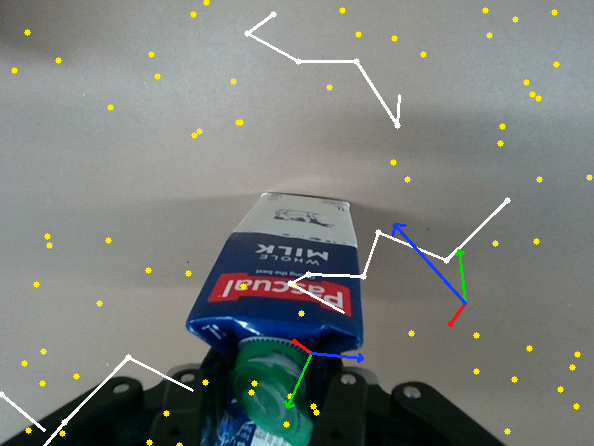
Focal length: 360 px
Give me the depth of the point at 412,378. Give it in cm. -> 35.9 cm
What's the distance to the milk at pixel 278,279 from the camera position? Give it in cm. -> 14.8 cm
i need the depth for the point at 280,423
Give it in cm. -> 12.1 cm
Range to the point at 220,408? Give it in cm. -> 12.9 cm
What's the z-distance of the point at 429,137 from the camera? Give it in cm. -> 28.6 cm
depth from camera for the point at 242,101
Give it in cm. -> 28.4 cm
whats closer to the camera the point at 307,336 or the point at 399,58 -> The point at 307,336
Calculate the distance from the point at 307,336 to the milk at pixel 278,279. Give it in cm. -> 3.0 cm
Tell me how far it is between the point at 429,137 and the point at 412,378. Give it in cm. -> 23.5 cm
